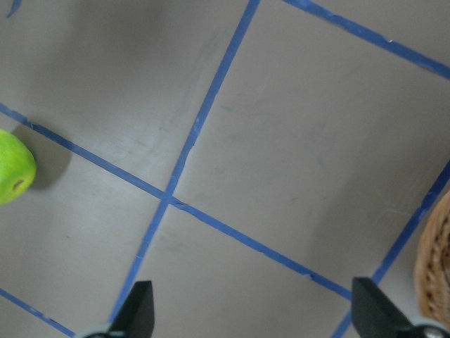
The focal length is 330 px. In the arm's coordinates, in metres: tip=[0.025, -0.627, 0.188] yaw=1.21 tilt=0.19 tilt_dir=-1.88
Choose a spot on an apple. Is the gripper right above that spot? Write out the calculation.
Apple: pixel (17, 163)
Spot straight below the gripper: (271, 201)
Offset right in the image ≈ -0.275 m
Offset up in the image ≈ 0.045 m
Image right, in the arm's axes = (cos(yaw), sin(yaw)) = (cos(1.21), sin(1.21)) = (0.353, 0.936)
Image up, in the arm's axes = (-sin(yaw), cos(yaw)) = (-0.936, 0.353)
Move = offset right * image right + offset up * image up = -0.275 * (0.353, 0.936) + 0.045 * (-0.936, 0.353) = (-0.139, -0.242) m
New position = tip + move = (0.025, -0.627) + (-0.139, -0.242) = (-0.114, -0.869) m
Length of the move = sqrt((-0.139)^2 + (-0.242)^2) = 0.279 m
Lined up (within 0.02 m)? 0.279 >= 0.02, so no
